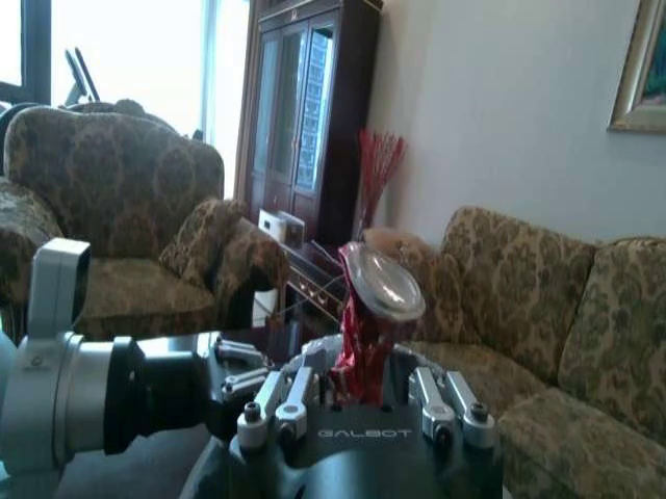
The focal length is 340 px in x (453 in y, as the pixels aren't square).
Prompt: How much extra depth does pixel (174, 201) have over pixel (84, 226)?
A: 0.07m
B: 0.14m
C: 0.30m
Response: C

Prompt: Distance, pixel (538, 273) to pixel (588, 346)?
A: 0.04m
B: 0.32m
C: 0.16m
D: 0.08m
Response: B

Prompt: When you look at this photo, can you tell me which of the two, pixel (454, 241) or pixel (241, 242), is positioned farther away from the camera that took it?
A: pixel (454, 241)
B: pixel (241, 242)
Response: A

Prompt: How far back from the lens is pixel (183, 195)?
A: 0.93m
B: 1.99m
C: 0.44m
Response: B

Prompt: Depth of pixel (538, 273) from the viewer?
A: 3.42m
B: 0.81m
C: 1.66m
D: 0.39m
Response: C

Prompt: Measure pixel (241, 242) to pixel (84, 226), straight line.
A: 1.17m
B: 0.77m
C: 1.78m
Response: B

